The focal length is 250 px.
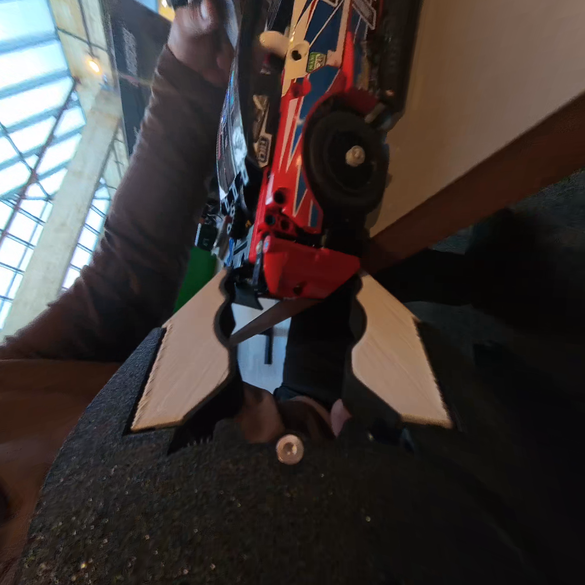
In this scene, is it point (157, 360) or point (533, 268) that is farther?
point (533, 268)

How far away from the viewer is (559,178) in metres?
0.083

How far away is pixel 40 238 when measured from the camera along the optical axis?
431.0cm

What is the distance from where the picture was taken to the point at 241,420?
0.920ft

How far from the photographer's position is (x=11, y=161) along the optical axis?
4658 mm

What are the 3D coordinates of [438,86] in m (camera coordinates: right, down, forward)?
(0.061, -0.085, 0.102)

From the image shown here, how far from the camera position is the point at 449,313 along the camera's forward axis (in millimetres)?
765

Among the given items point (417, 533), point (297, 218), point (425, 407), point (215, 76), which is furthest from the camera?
point (215, 76)

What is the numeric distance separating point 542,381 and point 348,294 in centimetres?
56.7

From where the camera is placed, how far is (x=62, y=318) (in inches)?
13.02

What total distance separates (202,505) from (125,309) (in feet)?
1.294

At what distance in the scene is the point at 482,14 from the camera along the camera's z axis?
9.0 cm

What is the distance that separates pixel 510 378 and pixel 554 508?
51.9cm

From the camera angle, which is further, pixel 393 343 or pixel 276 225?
pixel 276 225

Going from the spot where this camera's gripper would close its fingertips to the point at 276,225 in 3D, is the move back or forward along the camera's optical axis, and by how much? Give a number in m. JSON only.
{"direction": "back", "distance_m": 0.048}

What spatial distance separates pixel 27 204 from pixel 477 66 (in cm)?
701.8

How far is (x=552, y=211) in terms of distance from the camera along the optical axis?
1.922 ft

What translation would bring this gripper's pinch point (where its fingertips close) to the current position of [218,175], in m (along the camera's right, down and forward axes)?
(-0.047, -0.061, 0.004)

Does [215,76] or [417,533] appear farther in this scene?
[215,76]

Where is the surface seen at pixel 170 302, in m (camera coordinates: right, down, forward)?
(-0.203, 0.017, 0.408)

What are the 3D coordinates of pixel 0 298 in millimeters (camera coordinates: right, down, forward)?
(-4996, 96, 4198)

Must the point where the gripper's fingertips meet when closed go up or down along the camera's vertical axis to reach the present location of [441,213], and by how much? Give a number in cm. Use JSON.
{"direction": "up", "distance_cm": 1.9}

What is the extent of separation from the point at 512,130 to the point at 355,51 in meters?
0.076

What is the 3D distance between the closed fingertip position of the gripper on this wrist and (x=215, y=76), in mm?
288

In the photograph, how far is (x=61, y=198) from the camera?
4.604m

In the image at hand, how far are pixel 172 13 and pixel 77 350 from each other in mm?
946

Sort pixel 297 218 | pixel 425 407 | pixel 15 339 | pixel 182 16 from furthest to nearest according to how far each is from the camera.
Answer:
pixel 15 339 → pixel 182 16 → pixel 297 218 → pixel 425 407
